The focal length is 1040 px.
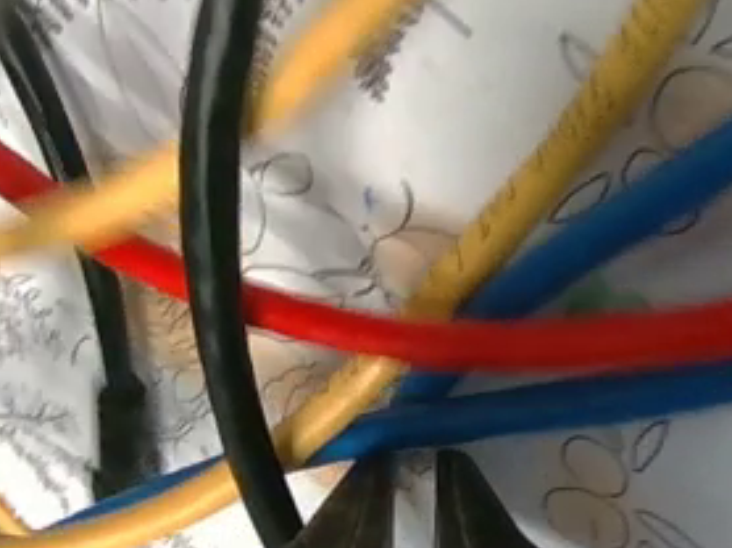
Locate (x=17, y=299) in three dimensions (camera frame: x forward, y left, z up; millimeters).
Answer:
(202, 67, -5)

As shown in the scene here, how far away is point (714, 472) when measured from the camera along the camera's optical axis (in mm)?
122

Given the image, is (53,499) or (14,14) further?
(53,499)

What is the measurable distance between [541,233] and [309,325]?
0.033 metres

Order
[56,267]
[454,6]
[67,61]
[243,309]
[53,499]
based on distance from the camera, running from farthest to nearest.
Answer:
[53,499] > [56,267] > [67,61] > [243,309] > [454,6]

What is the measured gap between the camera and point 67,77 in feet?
0.523

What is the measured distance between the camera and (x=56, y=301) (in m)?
0.193

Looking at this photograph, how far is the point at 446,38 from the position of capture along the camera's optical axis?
0.116 meters

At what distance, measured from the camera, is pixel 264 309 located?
0.137 meters

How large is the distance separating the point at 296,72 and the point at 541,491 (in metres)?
0.065

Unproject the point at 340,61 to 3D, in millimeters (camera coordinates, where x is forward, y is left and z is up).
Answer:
(124, 3, 25)

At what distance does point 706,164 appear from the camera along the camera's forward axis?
10.1 cm

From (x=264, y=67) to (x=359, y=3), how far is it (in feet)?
0.064

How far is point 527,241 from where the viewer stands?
0.401 ft

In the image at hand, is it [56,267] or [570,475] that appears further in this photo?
[56,267]

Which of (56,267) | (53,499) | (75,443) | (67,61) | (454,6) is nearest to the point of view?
(454,6)

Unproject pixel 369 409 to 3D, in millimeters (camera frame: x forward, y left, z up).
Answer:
(142, -1, -19)

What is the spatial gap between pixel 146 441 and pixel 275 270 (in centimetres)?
6.0

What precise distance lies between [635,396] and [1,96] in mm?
112

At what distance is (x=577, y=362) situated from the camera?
0.115 meters

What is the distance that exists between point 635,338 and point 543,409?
0.017m

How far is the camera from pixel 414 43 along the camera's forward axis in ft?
0.388

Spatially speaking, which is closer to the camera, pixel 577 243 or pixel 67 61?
pixel 577 243
